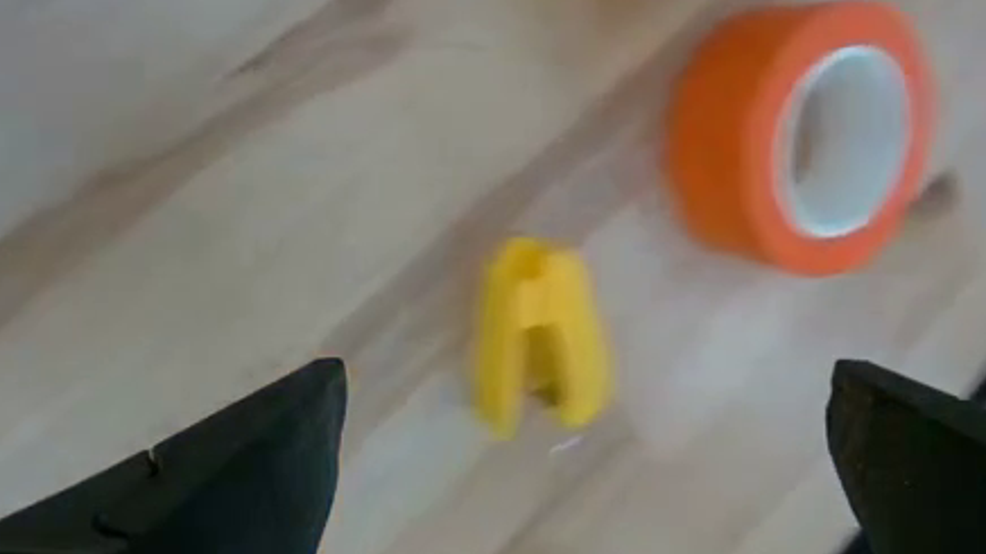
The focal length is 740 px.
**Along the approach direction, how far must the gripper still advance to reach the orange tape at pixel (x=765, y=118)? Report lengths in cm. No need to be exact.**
around 5 centimetres

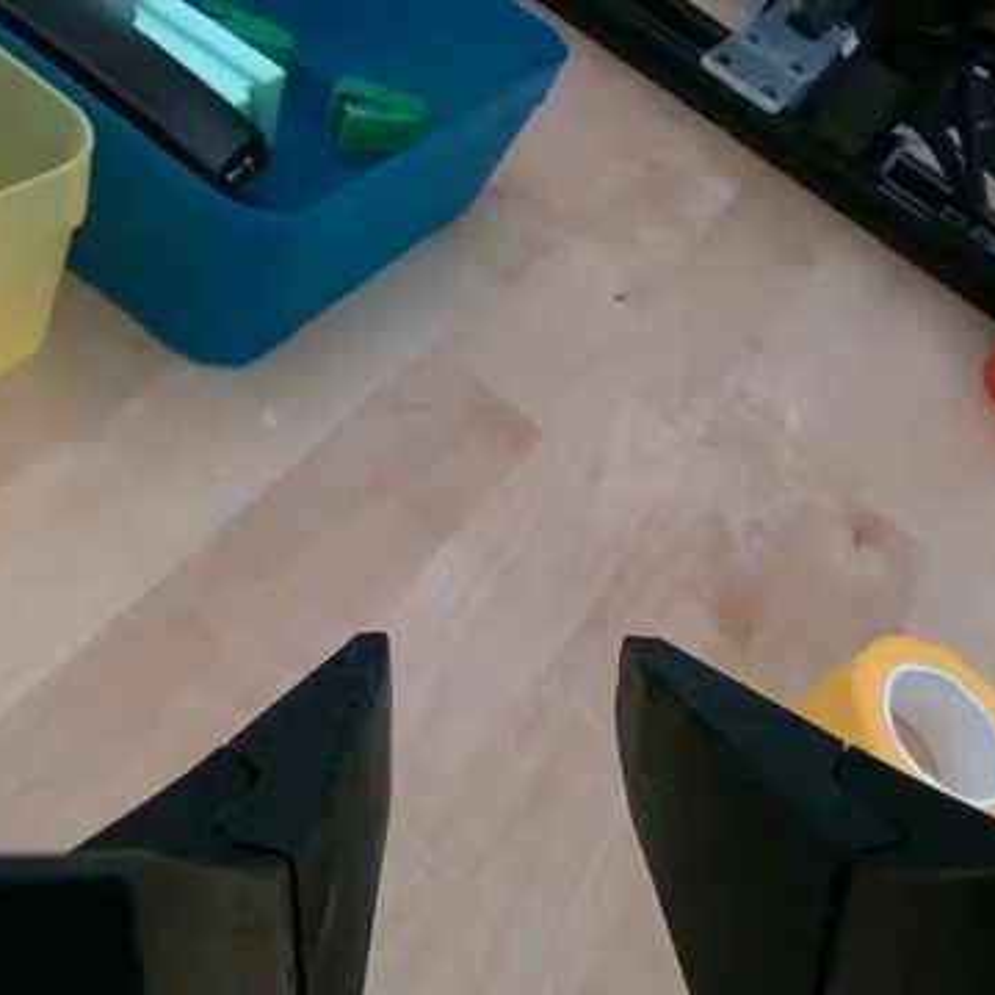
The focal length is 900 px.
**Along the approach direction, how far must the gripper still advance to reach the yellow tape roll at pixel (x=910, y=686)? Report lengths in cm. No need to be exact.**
around 14 centimetres

